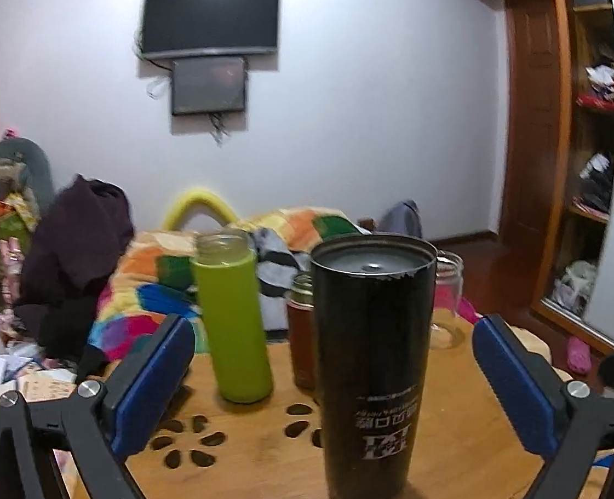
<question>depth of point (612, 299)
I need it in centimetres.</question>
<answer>98 centimetres</answer>
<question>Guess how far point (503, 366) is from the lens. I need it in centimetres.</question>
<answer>8 centimetres</answer>
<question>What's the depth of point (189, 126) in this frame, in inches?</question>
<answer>63 inches</answer>
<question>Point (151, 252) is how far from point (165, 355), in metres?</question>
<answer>0.87 metres</answer>
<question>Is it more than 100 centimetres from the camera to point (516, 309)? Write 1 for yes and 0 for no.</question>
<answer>1</answer>
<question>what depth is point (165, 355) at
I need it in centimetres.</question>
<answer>9 centimetres</answer>
